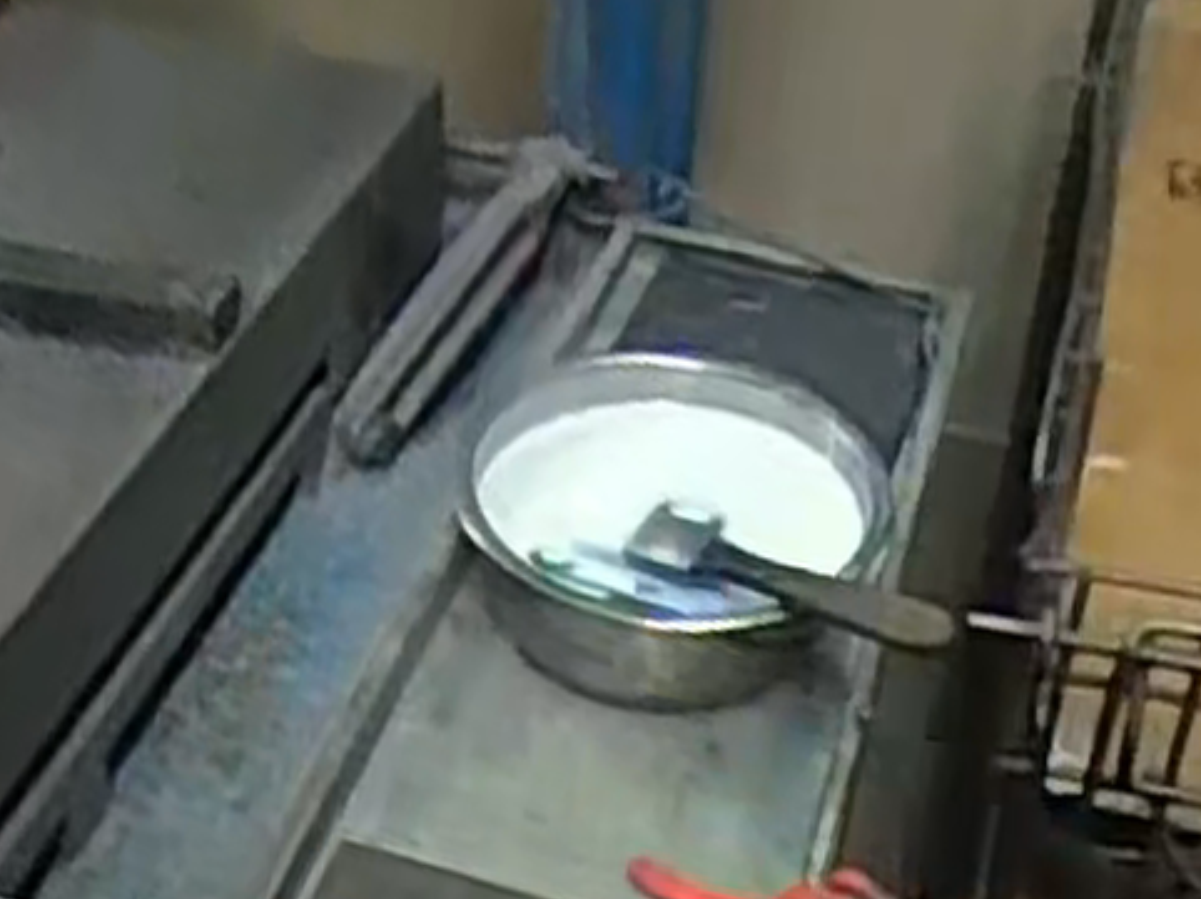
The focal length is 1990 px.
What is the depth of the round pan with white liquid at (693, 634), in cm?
80.1
